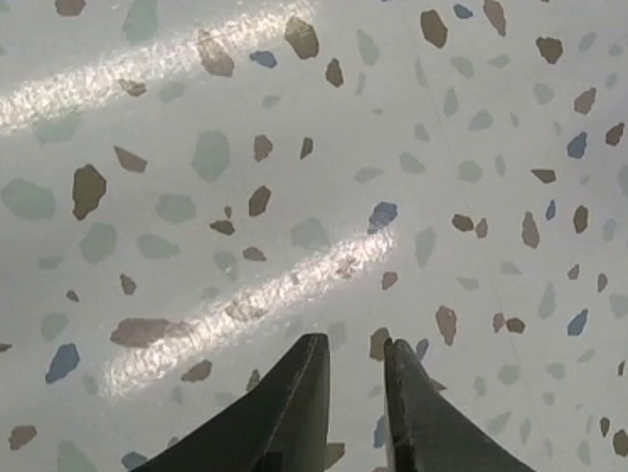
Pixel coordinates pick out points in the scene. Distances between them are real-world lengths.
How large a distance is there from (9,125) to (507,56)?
235 mm

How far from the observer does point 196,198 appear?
0.28 meters

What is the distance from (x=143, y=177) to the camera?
10.48 inches

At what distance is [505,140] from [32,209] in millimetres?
225

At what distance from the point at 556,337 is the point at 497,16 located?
0.18m

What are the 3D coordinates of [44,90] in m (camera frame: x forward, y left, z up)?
(0.251, 0.097, 0.053)

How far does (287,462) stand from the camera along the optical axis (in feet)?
0.27

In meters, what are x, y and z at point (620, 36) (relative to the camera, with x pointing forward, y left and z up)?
(0.371, -0.182, 0.119)

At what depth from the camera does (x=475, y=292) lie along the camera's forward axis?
0.34 meters

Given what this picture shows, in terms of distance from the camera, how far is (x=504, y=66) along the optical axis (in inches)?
13.24

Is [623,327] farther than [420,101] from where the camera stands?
Yes

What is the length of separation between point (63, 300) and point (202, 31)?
119 mm

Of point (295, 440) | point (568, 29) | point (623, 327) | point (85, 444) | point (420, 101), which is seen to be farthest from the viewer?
point (623, 327)

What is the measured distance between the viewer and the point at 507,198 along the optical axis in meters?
0.34

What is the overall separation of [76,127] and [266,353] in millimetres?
119

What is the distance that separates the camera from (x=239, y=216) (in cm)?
28.3

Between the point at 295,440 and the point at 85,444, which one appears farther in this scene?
the point at 85,444

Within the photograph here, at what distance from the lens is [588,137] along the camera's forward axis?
364 millimetres

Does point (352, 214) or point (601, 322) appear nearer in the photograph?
point (352, 214)

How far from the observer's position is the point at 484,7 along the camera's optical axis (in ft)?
1.08

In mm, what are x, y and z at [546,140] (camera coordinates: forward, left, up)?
(351, -128, 53)

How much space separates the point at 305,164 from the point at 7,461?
0.16 m

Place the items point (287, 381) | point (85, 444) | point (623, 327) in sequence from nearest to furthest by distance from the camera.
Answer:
point (287, 381) → point (85, 444) → point (623, 327)
